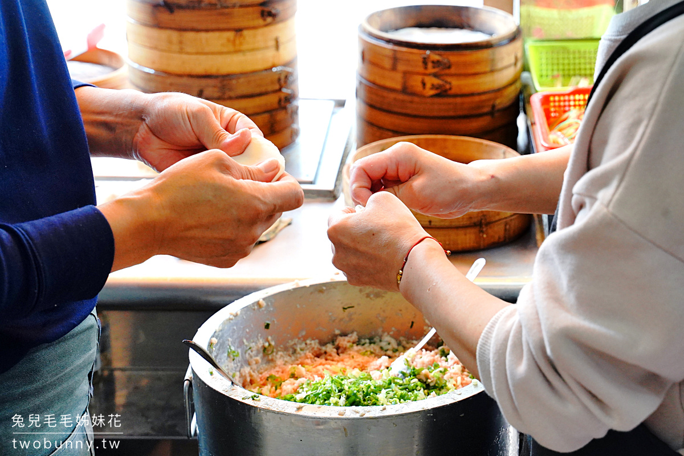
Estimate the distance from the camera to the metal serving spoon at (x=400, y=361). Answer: Around 133.2 centimeters
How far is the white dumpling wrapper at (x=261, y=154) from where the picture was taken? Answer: Around 129.3 centimeters
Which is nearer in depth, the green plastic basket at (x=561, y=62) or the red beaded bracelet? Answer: The red beaded bracelet
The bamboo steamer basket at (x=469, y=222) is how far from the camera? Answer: Around 155.7 centimeters
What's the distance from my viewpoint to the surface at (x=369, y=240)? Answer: Around 114.0 centimeters
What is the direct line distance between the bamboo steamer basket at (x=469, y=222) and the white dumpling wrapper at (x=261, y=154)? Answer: Around 41.3 centimeters
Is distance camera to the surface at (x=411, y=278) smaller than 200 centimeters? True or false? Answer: True
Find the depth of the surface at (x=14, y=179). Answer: Around 114.2 centimeters
